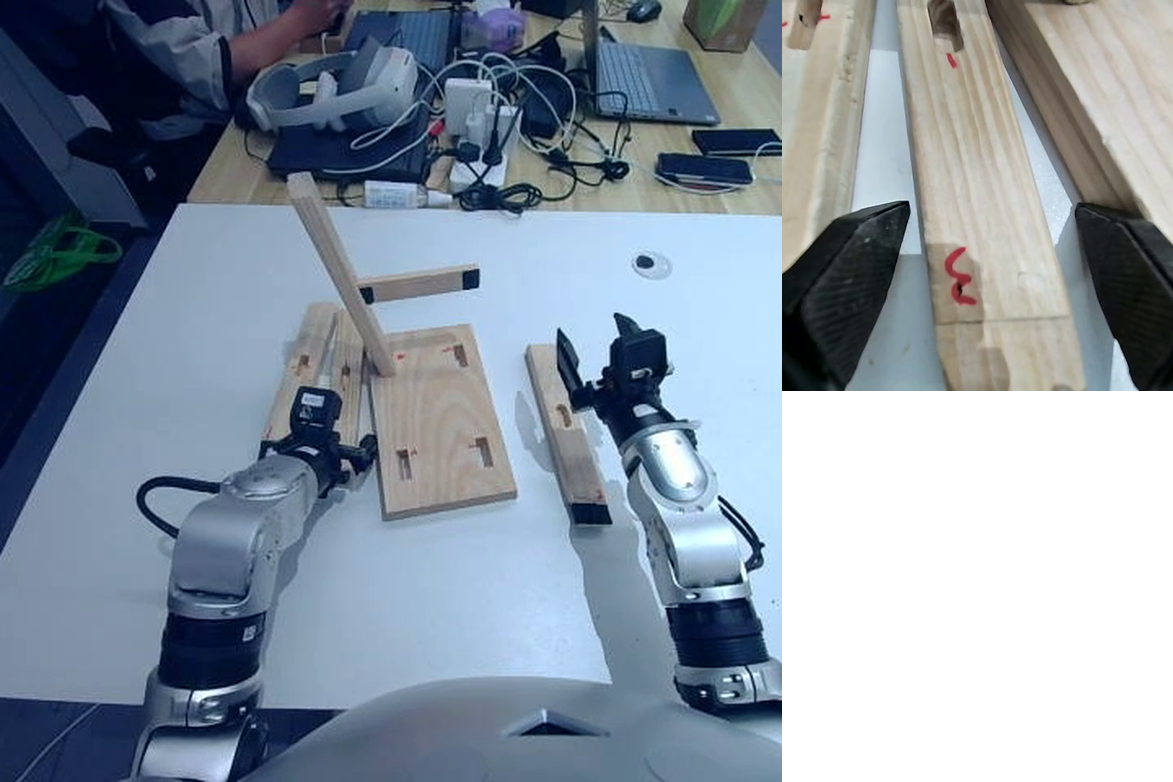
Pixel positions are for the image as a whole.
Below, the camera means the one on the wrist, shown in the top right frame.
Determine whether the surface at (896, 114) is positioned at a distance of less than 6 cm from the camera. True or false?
false
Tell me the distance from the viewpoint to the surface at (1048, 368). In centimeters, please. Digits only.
6.5
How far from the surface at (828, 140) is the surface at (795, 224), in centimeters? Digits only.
3.1
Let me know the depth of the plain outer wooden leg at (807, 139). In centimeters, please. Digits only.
9.1
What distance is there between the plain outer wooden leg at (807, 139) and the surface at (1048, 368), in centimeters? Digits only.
10.6
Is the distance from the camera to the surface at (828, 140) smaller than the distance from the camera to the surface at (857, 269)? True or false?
false
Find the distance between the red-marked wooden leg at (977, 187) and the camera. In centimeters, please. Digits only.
8.7
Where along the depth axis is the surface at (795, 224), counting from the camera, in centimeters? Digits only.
8.1
